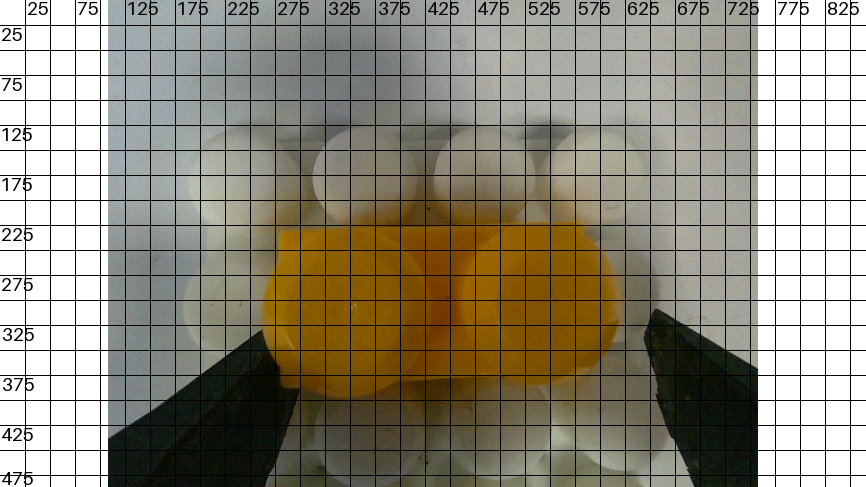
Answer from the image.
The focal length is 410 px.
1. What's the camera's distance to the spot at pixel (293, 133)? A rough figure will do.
124 millimetres
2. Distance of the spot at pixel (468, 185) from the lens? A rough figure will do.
100 millimetres
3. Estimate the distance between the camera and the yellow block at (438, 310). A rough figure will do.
81 millimetres
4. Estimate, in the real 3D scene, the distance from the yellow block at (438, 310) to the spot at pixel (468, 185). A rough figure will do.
34 millimetres
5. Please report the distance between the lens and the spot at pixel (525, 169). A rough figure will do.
102 millimetres
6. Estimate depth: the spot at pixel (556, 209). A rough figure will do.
109 millimetres
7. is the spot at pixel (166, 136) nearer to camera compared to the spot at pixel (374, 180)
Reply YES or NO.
NO
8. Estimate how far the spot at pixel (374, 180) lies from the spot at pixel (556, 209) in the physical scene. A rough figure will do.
49 millimetres
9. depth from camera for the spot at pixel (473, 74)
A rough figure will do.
132 millimetres
